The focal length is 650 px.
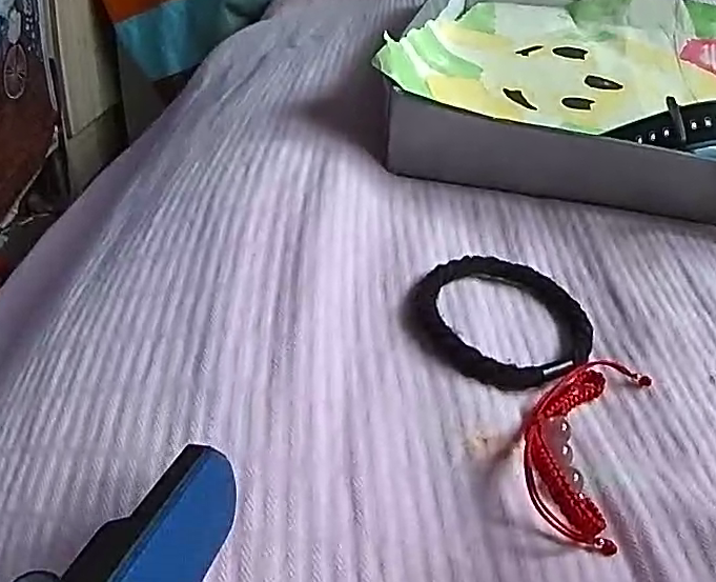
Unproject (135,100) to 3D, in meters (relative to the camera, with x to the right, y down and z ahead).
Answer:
(-0.526, -0.419, 1.380)

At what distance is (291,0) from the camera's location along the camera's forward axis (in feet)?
3.608

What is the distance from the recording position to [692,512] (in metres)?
0.132

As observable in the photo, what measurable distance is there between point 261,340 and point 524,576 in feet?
0.286

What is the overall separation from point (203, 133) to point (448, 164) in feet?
0.378

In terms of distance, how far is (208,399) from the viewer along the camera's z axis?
15.2cm

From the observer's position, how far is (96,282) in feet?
0.638

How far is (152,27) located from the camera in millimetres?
1239

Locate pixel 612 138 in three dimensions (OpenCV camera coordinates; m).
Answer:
(0.091, -0.056, 0.217)

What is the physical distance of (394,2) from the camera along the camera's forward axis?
462 mm

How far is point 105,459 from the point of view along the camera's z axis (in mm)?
139

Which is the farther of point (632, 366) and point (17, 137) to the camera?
point (17, 137)

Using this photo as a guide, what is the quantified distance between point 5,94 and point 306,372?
39.14 inches

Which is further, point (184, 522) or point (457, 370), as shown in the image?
point (457, 370)

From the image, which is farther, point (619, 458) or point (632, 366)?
point (632, 366)

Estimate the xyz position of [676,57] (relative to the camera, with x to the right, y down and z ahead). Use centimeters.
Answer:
(20.8, -15.8, 37.5)

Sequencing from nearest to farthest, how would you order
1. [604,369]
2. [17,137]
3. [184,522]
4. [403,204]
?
1. [184,522]
2. [604,369]
3. [403,204]
4. [17,137]

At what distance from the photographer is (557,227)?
0.759 ft

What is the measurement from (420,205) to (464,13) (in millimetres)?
248

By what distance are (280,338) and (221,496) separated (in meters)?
0.062

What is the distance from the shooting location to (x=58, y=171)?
127.7 centimetres

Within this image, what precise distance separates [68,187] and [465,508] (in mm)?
1401

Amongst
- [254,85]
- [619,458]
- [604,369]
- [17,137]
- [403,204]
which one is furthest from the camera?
[17,137]
